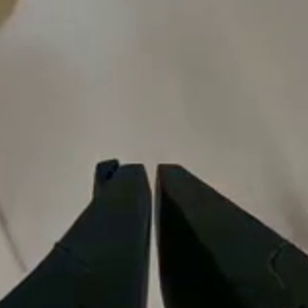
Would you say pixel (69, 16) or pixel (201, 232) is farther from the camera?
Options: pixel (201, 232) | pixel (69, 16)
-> pixel (69, 16)
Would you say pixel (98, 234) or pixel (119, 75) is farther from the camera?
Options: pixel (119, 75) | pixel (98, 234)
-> pixel (119, 75)
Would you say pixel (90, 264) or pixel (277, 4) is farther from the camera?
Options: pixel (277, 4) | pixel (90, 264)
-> pixel (277, 4)
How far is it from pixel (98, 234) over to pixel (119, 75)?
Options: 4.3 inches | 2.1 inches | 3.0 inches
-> 4.3 inches
